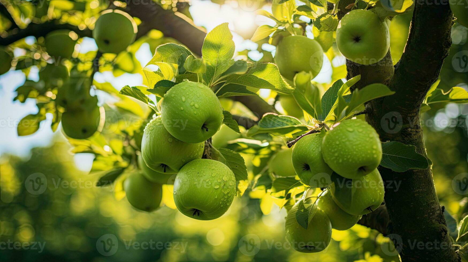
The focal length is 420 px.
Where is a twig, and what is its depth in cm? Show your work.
Location: (301, 136)
Edge pixels: (287, 145), (319, 129)
Size in pixels = sqrt((319 - 287)^2 + (145 - 129)^2) = 36 px
Physical size ≈ 4.7 cm
Distance = focal length * physical size / size in pixels = 420 * 4.7 / 36 = 54.8 cm
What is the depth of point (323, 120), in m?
0.55
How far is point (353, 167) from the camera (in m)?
0.46
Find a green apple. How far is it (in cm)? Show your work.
Location: (191, 112)
Edge pixels: (168, 91), (215, 133)
Size in pixels = sqrt((215 - 168)^2 + (133 - 91)^2) = 63 px
Physical size ≈ 7.3 cm
Distance = focal length * physical size / size in pixels = 420 * 7.3 / 63 = 48.7 cm
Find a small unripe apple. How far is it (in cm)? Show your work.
Location: (166, 149)
Edge pixels: (143, 137), (201, 157)
Size in pixels = sqrt((201 - 143)^2 + (157 - 137)^2) = 61 px
Physical size ≈ 7.6 cm
Distance = focal length * physical size / size in pixels = 420 * 7.6 / 61 = 52.3 cm
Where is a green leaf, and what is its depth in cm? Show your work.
Location: (262, 78)
Edge pixels: (228, 76), (293, 88)
Size in pixels = sqrt((293 - 228)^2 + (88 - 76)^2) = 66 px
Physical size ≈ 8.4 cm
Distance = focal length * physical size / size in pixels = 420 * 8.4 / 66 = 53.5 cm
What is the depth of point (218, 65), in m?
0.54
